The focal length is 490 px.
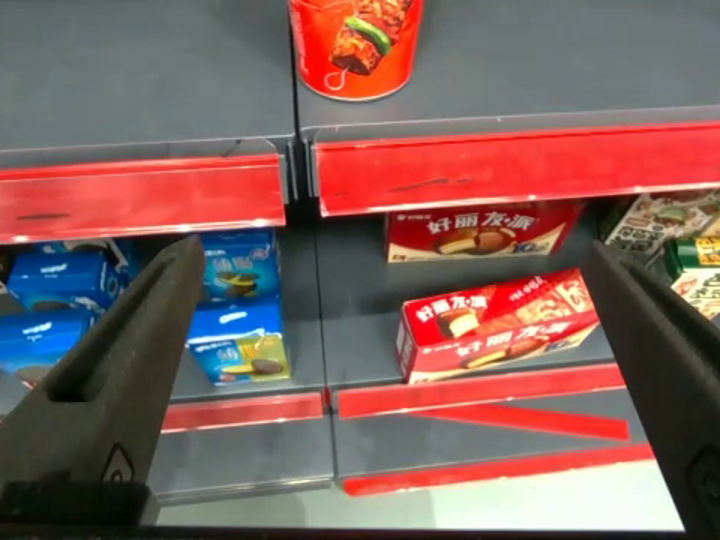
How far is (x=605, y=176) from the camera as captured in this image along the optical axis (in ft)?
0.925

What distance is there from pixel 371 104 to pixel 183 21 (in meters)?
0.139

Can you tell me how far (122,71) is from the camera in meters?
0.280

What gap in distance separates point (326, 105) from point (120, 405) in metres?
0.218

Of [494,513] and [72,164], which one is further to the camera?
[494,513]

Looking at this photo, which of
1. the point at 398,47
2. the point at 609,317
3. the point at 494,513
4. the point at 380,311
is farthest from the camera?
the point at 494,513

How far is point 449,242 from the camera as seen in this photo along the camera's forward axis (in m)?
0.689

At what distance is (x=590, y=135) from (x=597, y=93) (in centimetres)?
2.5

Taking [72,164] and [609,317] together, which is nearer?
[609,317]

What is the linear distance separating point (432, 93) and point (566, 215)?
17.95 inches

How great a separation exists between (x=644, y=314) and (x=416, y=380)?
0.530 m

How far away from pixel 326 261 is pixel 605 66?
1.609 ft

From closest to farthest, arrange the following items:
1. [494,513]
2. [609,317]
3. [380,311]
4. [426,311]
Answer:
[609,317]
[426,311]
[380,311]
[494,513]

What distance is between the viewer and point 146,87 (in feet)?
0.897

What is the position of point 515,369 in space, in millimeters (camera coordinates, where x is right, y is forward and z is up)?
(204, 641, -131)

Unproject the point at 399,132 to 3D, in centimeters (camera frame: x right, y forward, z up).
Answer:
(2.1, 26.3, 7.4)

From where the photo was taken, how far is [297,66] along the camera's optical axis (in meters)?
0.274

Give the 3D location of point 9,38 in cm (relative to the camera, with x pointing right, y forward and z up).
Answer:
(-21.2, 29.5, 14.1)

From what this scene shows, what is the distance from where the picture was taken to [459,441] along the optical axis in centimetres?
90.5

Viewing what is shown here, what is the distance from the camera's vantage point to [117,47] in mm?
292

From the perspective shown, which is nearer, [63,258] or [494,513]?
[63,258]

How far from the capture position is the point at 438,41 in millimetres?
296

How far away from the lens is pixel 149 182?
25.3 cm
